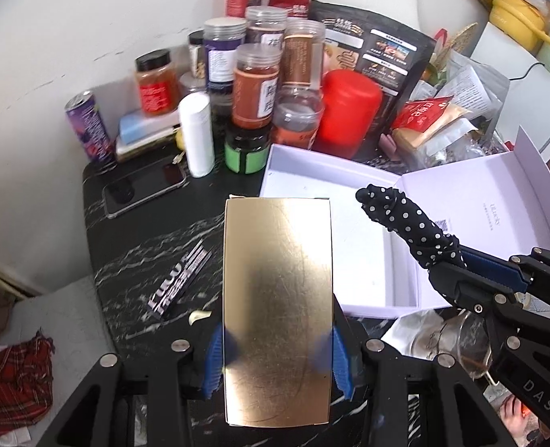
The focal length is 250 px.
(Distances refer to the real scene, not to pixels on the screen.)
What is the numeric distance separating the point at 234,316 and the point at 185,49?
1.456 feet

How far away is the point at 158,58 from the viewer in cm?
28.4

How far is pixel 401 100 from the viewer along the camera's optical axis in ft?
1.286

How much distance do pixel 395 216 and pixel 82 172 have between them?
0.555 metres

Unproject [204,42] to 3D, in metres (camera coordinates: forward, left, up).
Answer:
(0.264, 0.096, 0.250)

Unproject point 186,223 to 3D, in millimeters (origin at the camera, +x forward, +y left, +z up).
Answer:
(343, 129, 0)

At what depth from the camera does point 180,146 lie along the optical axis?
0.394 m

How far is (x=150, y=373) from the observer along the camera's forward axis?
0.192 feet

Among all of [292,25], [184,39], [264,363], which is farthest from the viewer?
[184,39]

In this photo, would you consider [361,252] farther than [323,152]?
No

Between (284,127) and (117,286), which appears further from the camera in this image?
(284,127)

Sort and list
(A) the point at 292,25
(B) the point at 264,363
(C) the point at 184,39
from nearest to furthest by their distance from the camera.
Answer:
(B) the point at 264,363, (A) the point at 292,25, (C) the point at 184,39

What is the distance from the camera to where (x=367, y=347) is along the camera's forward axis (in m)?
0.074

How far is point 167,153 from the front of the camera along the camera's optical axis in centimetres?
40.2

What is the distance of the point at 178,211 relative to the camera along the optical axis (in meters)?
0.352

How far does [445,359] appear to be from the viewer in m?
0.060

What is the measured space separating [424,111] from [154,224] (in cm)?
53.6

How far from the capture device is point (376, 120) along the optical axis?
44.1 cm

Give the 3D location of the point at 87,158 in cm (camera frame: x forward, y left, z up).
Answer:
(38.3, 37.8, 13.5)

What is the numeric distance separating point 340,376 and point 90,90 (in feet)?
1.608

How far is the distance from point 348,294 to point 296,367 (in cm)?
25.3

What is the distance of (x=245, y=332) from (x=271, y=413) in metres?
0.037

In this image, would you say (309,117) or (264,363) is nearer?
(264,363)
